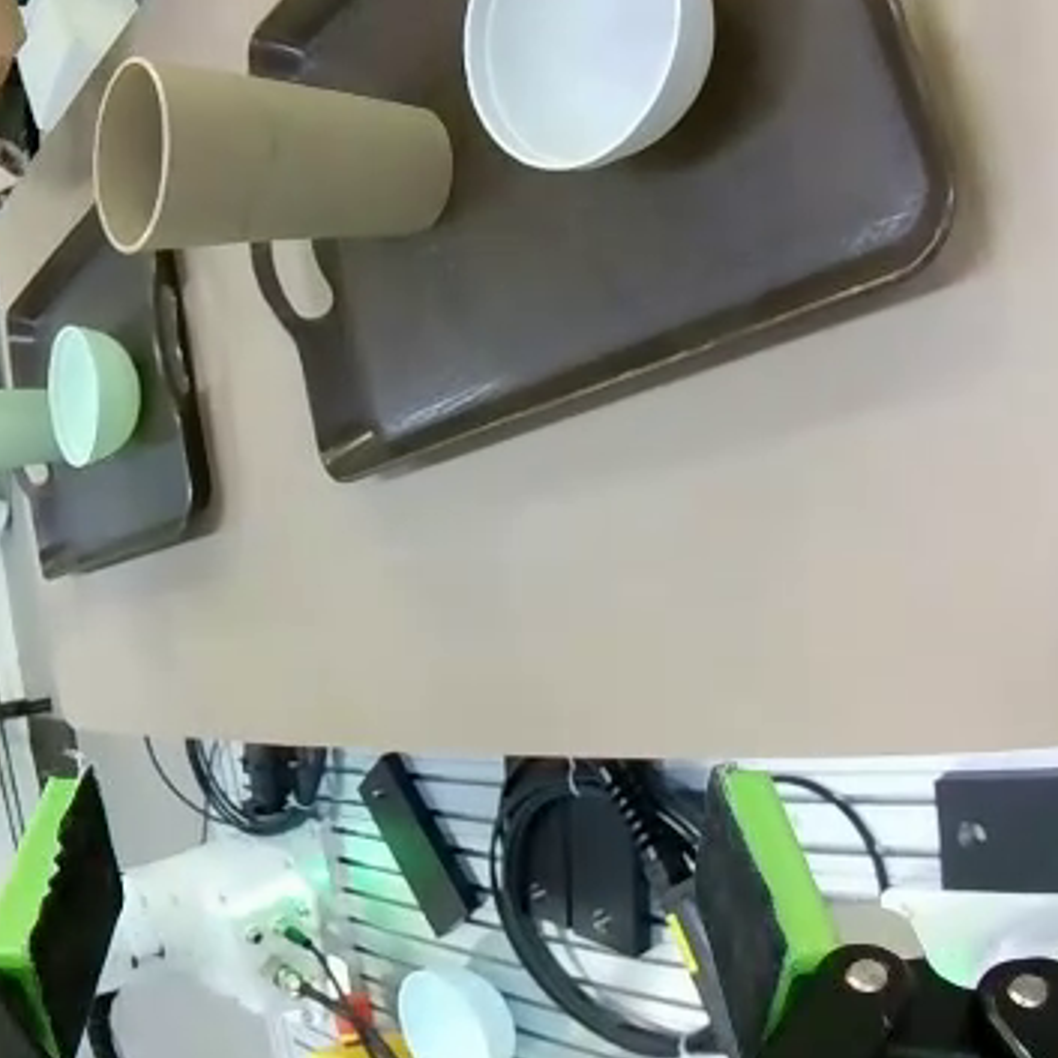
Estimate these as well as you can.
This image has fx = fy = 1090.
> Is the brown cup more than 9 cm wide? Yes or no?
no
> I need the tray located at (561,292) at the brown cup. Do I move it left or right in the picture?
left
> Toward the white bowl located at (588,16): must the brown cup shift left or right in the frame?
right
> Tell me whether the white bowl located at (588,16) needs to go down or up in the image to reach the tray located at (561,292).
down
